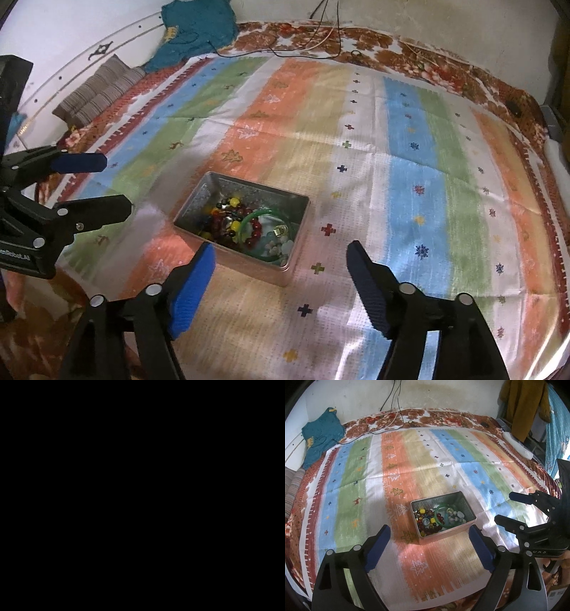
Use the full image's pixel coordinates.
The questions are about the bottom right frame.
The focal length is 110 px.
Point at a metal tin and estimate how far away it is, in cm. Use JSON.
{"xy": [465, 502], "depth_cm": 27.5}
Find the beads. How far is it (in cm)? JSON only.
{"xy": [427, 522], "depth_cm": 28.8}
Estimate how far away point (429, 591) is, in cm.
17.8
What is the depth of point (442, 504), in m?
0.310
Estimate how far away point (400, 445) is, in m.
0.491
